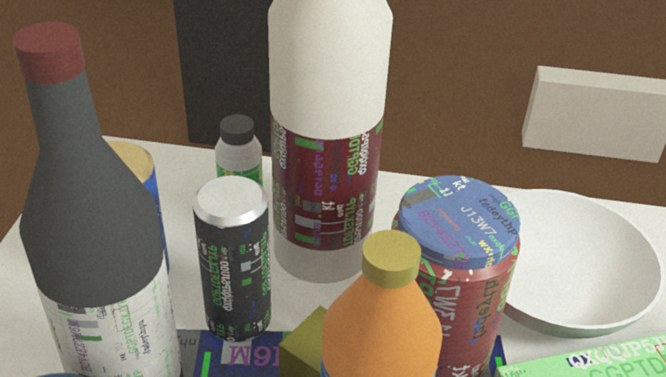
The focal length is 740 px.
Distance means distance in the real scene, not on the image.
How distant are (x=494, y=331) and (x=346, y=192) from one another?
15.2cm

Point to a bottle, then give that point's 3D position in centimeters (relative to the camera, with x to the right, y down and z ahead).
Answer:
[90, 225], at (-12.8, 2.0, 39.4)

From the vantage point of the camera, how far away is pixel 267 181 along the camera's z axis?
0.75 metres

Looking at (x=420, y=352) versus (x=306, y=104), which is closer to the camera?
(x=420, y=352)

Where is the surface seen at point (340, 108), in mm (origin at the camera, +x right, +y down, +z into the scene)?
(5, -56, 527)

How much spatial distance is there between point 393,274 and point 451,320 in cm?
14.6

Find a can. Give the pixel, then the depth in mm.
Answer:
[234, 257], 525 mm

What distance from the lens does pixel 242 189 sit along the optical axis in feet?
1.73

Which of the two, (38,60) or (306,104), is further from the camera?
(306,104)

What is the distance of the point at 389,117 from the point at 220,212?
1748 mm

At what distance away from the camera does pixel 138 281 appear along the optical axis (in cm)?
42.7

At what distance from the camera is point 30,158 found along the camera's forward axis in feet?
6.62

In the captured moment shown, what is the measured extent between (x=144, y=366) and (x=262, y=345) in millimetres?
136

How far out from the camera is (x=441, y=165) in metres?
2.06

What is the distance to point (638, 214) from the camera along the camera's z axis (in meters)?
0.73

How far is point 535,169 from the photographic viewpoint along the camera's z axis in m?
2.06

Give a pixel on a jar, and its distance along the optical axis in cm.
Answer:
(462, 263), 47.0 cm

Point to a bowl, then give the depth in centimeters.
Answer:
(580, 267), 66.1 centimeters

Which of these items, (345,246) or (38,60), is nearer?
(38,60)

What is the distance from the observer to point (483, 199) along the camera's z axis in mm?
507

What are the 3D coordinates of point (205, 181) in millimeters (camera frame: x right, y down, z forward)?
(-127, -7, 742)
